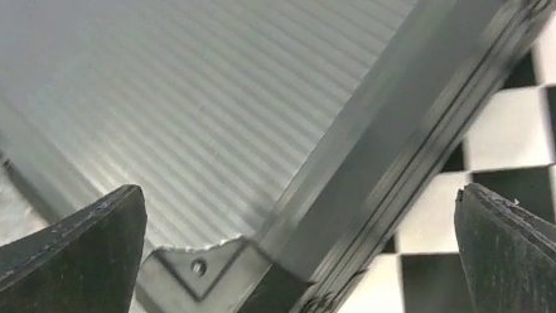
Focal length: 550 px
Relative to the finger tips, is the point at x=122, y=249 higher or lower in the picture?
In the picture, the point at x=122, y=249 appears lower than the finger tips.
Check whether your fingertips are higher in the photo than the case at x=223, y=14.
No.
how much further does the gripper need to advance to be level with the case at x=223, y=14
The case at x=223, y=14: 84 mm.
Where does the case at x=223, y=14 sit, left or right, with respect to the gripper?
Left, that's it.
